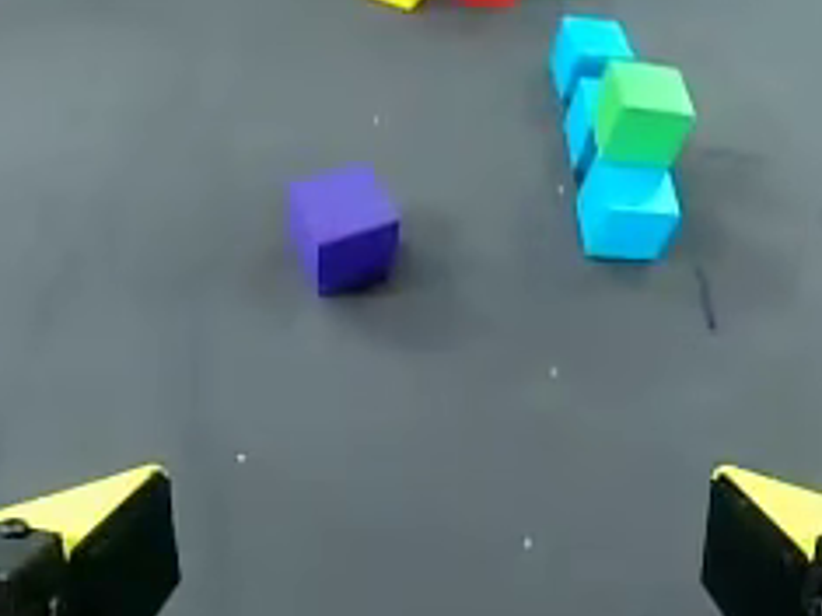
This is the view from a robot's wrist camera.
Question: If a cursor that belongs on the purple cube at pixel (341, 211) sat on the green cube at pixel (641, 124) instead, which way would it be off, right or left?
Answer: right

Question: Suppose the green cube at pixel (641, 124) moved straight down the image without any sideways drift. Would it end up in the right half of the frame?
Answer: yes

